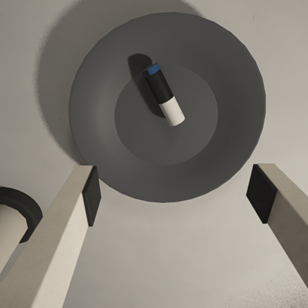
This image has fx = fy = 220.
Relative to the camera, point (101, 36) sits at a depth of 22.3 centimetres.
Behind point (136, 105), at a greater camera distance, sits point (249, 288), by 16.6 centimetres.
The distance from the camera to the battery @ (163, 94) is 22.6 centimetres.
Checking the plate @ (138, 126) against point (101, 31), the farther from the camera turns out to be the plate @ (138, 126).
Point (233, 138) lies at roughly 26.2 centimetres from the camera.
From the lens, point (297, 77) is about 24.4 centimetres away.
